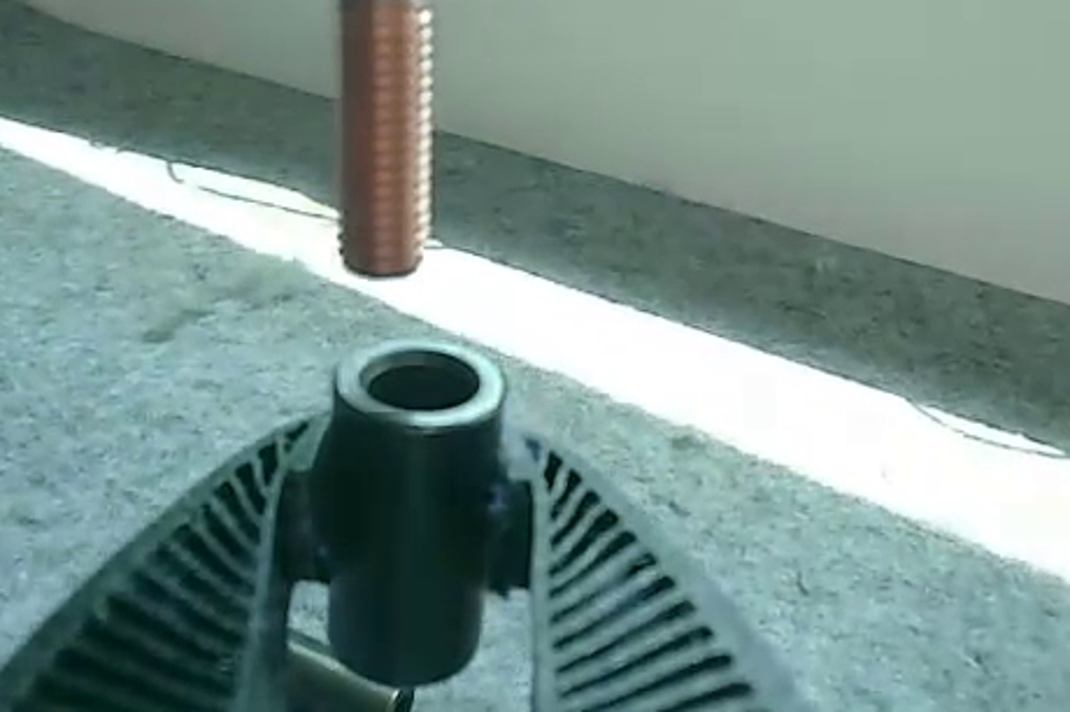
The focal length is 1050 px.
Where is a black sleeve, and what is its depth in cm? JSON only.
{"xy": [410, 501], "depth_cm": 10.8}
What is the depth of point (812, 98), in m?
0.465
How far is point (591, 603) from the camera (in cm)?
9.3
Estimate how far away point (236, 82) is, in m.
0.619
